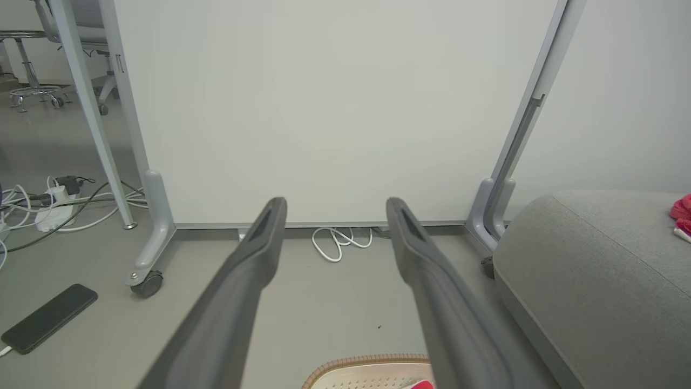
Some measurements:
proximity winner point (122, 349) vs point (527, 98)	point (122, 349)
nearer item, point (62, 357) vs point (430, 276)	point (430, 276)
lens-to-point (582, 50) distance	65 cm
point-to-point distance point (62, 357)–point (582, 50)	136 cm
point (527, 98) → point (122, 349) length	112 cm
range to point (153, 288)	61 cm
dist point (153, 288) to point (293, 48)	65 cm
